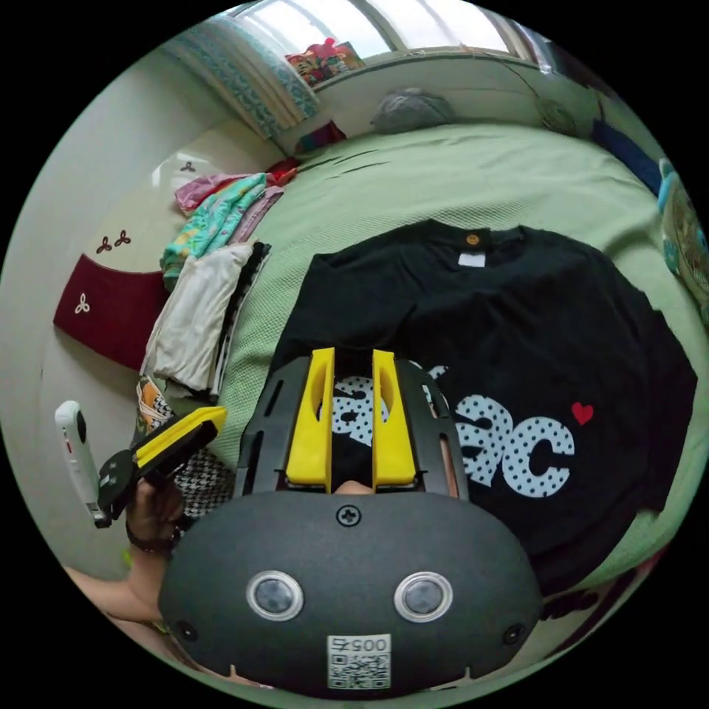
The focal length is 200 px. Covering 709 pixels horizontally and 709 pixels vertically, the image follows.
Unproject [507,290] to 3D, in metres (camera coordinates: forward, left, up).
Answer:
(0.177, -0.160, 0.070)

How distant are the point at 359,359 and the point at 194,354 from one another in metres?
0.33

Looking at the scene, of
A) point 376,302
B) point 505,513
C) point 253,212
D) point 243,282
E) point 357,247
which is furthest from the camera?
point 253,212

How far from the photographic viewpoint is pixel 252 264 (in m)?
0.42

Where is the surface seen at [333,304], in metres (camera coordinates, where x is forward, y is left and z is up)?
(0.284, 0.033, 0.073)

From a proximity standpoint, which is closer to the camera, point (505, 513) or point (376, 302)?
point (505, 513)

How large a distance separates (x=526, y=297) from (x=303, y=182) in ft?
3.07

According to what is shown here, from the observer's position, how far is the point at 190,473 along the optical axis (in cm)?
51.3

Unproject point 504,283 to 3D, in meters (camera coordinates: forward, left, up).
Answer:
(0.181, -0.162, 0.080)

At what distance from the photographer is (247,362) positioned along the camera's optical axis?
33.6 centimetres

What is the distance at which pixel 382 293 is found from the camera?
261 mm

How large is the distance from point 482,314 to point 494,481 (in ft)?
0.54

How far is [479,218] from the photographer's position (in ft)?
0.80

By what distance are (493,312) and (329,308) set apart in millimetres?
208

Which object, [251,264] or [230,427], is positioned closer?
[230,427]

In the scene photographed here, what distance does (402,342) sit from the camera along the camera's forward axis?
219mm

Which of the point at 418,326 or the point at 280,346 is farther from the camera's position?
the point at 280,346

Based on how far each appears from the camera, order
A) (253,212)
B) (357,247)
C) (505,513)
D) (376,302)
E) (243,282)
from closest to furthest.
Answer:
1. (505,513)
2. (376,302)
3. (357,247)
4. (243,282)
5. (253,212)

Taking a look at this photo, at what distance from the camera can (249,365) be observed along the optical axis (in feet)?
1.09

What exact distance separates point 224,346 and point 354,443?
329mm

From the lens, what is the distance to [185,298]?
1.165 ft

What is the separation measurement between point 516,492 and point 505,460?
35 millimetres

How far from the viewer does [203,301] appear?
13.47 inches
